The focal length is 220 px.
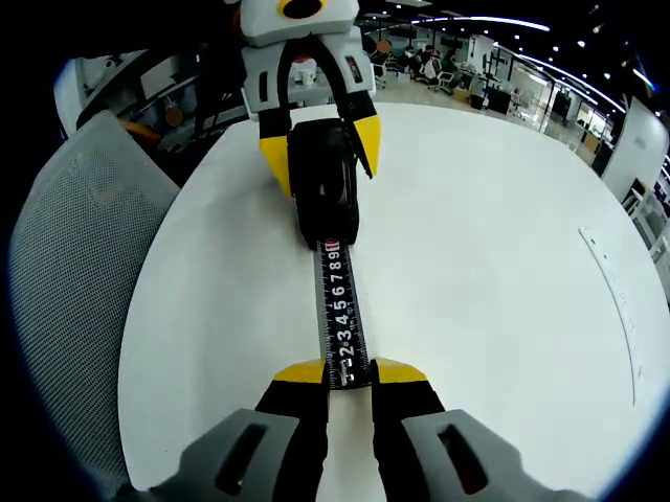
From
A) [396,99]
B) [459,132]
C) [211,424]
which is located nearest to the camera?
[211,424]

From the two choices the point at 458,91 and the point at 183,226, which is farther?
the point at 458,91

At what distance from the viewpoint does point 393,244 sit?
17.8cm

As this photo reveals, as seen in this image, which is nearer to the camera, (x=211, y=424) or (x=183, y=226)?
(x=211, y=424)

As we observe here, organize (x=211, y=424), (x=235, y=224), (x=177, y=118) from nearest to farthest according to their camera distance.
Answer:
(x=211, y=424) → (x=235, y=224) → (x=177, y=118)

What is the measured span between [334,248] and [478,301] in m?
0.12

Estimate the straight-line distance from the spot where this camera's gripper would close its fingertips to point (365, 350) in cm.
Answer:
1.2

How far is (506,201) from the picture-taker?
0.21m

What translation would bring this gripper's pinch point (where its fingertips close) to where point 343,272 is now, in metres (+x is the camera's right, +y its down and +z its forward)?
(-0.004, -0.051, 0.025)

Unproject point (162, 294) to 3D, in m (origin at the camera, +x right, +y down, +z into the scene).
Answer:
(-0.169, 0.035, 0.155)

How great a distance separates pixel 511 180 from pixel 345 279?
0.949ft

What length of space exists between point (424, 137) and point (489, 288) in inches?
10.62

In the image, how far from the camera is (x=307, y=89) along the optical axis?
0.77 m

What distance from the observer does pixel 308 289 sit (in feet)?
0.51

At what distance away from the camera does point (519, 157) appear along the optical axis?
0.972 ft

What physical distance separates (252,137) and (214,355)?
0.37 metres

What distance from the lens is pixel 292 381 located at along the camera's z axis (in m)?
0.08

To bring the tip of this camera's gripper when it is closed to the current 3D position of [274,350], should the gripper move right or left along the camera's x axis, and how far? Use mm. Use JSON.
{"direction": "left", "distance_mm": 49}

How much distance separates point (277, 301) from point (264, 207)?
0.11 m

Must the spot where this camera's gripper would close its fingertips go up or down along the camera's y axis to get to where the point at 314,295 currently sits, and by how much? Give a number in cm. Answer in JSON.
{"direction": "up", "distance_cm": 3.5}

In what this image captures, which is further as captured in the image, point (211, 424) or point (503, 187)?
point (503, 187)

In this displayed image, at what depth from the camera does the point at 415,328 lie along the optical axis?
0.445 feet

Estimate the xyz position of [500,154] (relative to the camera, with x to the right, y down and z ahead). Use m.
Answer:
(0.281, -0.184, 0.292)

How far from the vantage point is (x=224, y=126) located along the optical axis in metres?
0.81

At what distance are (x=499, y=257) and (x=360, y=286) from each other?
131mm

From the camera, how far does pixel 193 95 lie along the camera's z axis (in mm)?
774

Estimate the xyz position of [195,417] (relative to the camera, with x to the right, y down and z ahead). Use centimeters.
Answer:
(-10.2, 11.1, 9.6)
